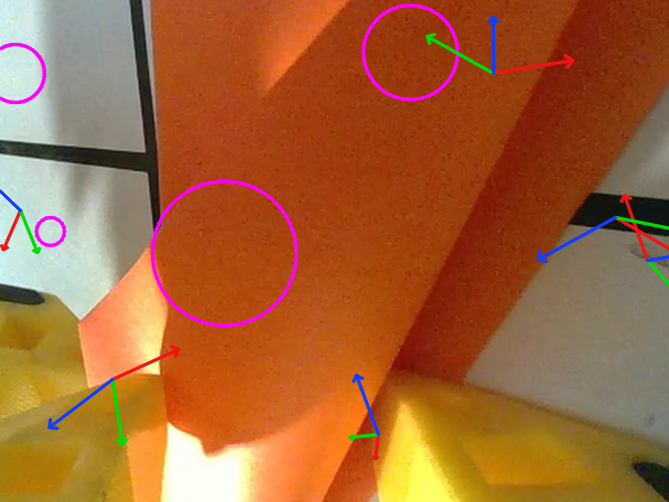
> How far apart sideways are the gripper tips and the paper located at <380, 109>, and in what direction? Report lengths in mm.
In the left-right direction, the paper located at <380, 109> is displaced from the claw by 13 millimeters to the right.
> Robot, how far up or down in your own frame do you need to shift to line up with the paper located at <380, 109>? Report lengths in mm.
In the gripper's frame, the paper located at <380, 109> sits relative to its pointing line, up or down, at 47 millimeters up.
